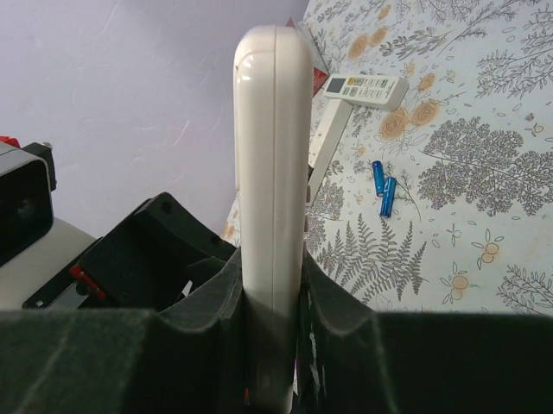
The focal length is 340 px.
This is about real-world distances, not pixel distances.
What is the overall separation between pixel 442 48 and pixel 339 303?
37.8cm

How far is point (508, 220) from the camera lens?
0.257 meters

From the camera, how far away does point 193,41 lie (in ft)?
2.162

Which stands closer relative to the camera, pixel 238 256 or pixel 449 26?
pixel 238 256

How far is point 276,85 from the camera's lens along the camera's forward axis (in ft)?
0.222

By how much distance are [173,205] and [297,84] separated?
138 mm

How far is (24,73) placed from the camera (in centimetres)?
55.7

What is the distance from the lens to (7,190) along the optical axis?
13.1cm

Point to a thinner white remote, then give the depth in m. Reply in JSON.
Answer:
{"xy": [363, 86], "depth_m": 0.429}

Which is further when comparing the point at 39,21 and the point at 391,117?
the point at 39,21

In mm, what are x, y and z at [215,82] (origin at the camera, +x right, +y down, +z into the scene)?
(-125, -262, 691)

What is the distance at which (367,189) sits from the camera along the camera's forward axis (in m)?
0.397

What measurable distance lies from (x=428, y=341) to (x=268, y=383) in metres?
0.082

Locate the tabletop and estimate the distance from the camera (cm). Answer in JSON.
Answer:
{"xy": [484, 103], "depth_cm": 30.3}

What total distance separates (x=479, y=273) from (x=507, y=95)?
15.5 centimetres

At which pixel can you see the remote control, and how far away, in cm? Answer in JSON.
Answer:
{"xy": [272, 172], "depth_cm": 7.6}

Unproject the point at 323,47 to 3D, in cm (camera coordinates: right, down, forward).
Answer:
(8.2, -28.6, 59.1)

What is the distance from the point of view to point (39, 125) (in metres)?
0.579

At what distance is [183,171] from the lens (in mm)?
697

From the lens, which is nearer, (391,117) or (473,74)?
(473,74)
